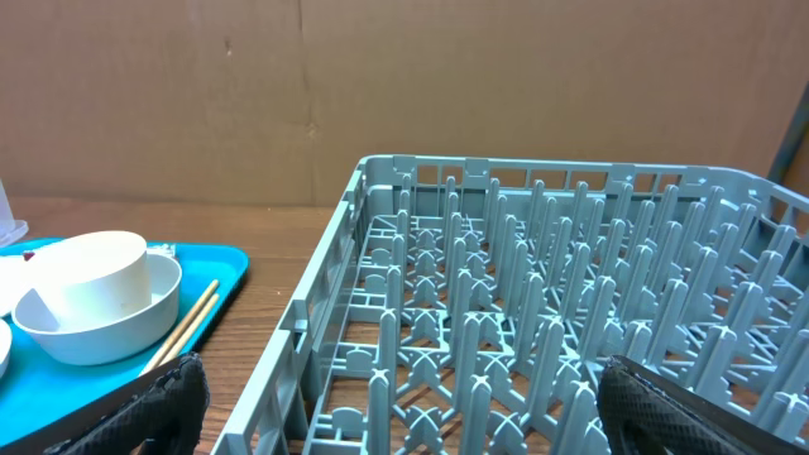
(1) how far away is the teal tray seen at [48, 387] from the camera in this shot
I need it in centimeters. Round it.
Solution: 31
(2) In the end effector's frame, what is the left/right and up/down move toward the teal tray (centimeters)? Round it. Count left and up as positive.
Solution: 27, -17
